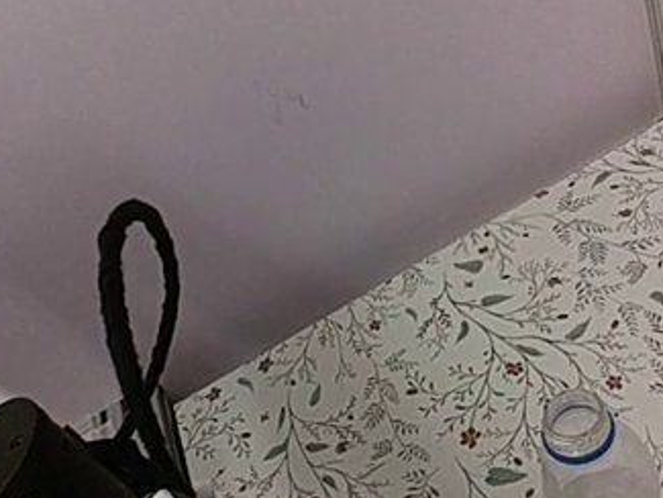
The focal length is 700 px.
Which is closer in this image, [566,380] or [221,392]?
[566,380]

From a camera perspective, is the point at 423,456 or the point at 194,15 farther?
the point at 194,15

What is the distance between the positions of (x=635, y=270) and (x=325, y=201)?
326mm

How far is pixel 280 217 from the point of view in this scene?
2.389 feet

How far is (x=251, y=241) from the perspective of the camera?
2.401 feet

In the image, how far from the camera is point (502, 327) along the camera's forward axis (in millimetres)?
621

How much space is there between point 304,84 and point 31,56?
0.264 meters

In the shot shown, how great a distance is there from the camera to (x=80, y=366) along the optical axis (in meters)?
0.738

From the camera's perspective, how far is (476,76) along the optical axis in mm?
723

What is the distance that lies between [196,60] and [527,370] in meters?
0.408

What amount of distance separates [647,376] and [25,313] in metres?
0.604

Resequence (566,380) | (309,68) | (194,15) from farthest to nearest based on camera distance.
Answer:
(309,68), (194,15), (566,380)

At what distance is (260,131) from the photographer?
0.677 m

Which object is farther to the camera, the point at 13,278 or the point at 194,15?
the point at 13,278

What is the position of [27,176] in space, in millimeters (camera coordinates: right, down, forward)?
(-292, -68, 623)

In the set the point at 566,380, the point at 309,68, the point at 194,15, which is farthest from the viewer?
the point at 309,68

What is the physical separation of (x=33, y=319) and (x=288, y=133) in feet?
1.088

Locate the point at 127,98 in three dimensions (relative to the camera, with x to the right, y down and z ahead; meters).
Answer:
(-0.192, -0.138, 0.621)

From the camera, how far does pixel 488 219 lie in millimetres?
817

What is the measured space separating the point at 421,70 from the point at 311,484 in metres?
0.421

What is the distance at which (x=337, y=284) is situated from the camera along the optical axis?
790 mm

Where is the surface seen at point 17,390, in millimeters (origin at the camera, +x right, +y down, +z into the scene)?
(-359, 157, 725)

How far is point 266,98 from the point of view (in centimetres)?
66.4
